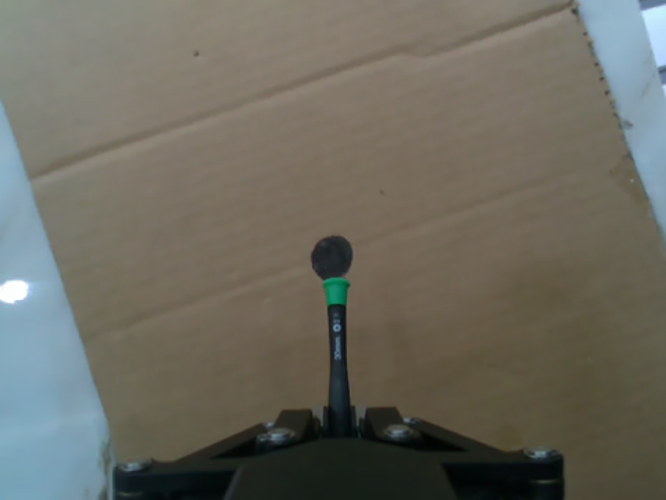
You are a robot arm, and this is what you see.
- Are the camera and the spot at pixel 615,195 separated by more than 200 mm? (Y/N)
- Y
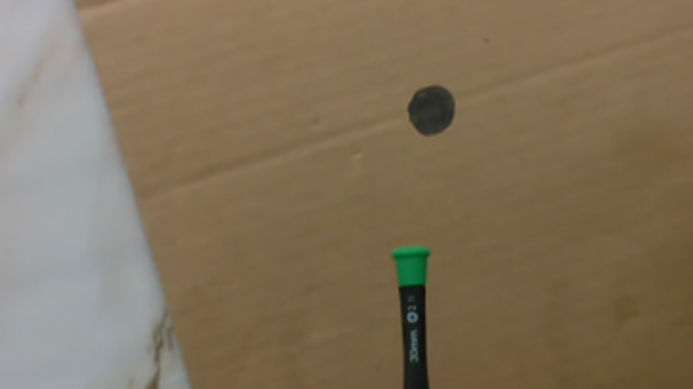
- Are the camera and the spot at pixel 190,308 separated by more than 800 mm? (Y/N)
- N
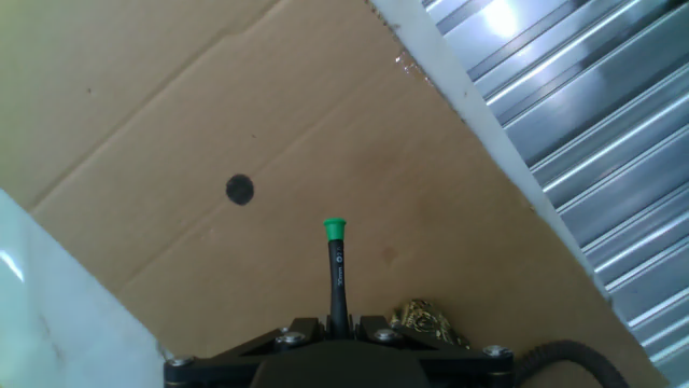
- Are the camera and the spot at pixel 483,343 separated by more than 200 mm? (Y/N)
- Y
